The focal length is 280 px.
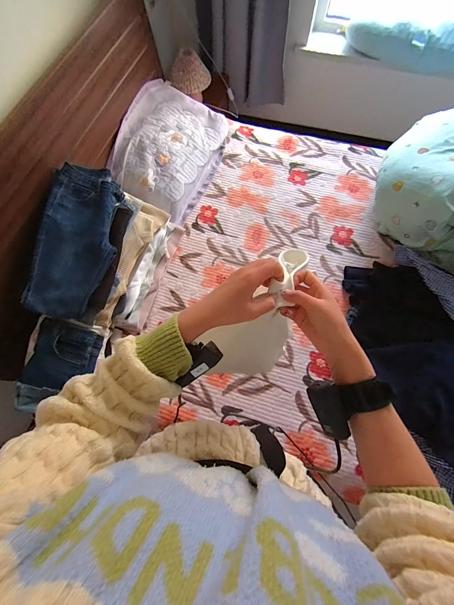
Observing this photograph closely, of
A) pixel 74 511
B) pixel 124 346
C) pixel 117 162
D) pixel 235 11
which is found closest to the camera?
pixel 74 511

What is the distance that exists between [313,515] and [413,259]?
1086 millimetres

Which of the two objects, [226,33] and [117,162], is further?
[226,33]

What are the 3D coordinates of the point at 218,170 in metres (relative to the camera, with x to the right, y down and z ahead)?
(-0.041, -0.642, 1.348)

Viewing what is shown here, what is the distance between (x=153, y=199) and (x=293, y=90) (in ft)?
3.986

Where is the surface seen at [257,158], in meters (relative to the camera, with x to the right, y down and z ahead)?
(0.150, -0.711, 1.365)

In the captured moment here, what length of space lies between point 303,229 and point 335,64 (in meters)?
1.100

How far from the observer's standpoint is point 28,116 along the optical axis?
838mm

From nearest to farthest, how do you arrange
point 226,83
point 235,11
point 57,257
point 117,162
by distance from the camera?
point 57,257
point 117,162
point 235,11
point 226,83

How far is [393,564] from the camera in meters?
0.251

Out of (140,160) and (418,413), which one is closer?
(418,413)

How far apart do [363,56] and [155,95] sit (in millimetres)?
1157

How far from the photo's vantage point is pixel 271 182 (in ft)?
4.290

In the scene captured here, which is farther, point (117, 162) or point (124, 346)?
point (117, 162)

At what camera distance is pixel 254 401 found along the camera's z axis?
0.974 meters

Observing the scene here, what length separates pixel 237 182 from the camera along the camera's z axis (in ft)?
4.341

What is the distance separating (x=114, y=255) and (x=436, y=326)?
114.7 centimetres

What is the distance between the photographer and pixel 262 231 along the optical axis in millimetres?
1213

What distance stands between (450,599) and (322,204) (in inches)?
50.32

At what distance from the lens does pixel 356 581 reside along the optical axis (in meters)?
0.197

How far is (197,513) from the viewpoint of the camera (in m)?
0.230

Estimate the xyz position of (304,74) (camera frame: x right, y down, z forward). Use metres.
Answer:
(0.455, -1.337, 1.622)

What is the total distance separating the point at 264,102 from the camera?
1.730 meters
